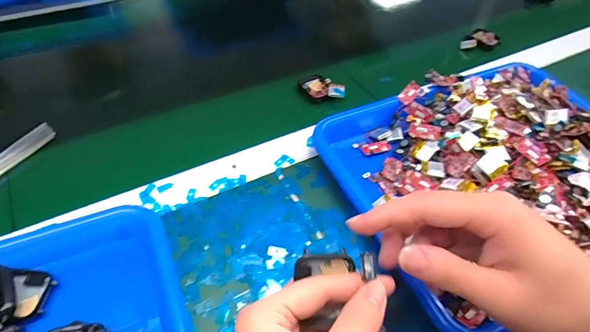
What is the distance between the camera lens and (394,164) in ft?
1.275

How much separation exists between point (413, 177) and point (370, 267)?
179mm

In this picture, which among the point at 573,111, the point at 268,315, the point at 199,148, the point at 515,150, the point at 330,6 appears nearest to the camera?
the point at 268,315

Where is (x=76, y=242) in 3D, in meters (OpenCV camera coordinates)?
(-0.181, 0.063, 0.312)

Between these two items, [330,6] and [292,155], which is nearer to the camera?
[292,155]

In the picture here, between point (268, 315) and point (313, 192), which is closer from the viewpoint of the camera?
point (268, 315)

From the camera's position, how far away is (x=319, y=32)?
55.04 inches

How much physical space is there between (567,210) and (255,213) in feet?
0.902

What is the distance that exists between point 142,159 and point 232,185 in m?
0.396

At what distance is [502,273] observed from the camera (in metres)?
0.202

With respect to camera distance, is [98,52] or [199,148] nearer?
[199,148]

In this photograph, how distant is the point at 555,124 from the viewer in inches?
15.06

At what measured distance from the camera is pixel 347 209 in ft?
1.208

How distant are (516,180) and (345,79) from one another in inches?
9.44

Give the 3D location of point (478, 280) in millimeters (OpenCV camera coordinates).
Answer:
(99, 62, 203)

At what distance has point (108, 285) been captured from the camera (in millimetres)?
303

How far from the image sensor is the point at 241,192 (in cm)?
37.5

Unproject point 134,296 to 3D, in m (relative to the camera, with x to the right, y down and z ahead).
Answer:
(-0.127, 0.104, 0.299)

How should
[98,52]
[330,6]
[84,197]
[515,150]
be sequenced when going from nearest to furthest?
[515,150] < [84,197] < [98,52] < [330,6]

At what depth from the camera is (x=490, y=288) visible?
0.657ft

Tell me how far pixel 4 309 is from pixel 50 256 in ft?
0.151

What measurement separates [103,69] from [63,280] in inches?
33.96

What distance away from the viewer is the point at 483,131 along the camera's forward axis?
38.1cm
